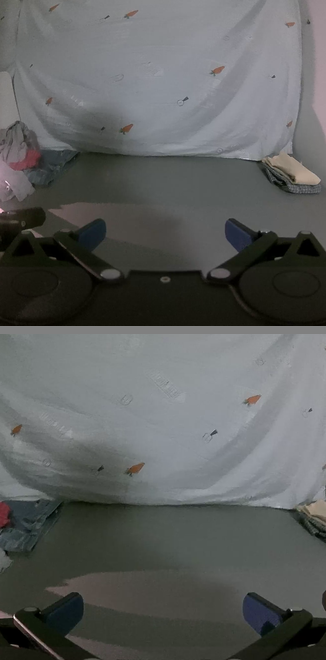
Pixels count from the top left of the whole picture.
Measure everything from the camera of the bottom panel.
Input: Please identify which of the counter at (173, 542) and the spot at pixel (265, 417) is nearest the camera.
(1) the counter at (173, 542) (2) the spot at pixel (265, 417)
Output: (1)
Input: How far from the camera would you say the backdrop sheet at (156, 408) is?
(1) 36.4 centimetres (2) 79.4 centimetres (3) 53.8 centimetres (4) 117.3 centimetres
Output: (2)
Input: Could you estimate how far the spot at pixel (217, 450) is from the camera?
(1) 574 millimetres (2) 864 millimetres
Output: (2)
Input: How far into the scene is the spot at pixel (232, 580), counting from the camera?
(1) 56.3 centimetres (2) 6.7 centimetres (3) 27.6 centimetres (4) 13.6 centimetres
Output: (1)
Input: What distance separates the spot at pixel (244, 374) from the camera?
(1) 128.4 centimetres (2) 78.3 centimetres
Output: (2)
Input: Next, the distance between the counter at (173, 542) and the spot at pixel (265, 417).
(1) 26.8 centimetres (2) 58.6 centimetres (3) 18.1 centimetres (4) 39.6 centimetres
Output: (2)
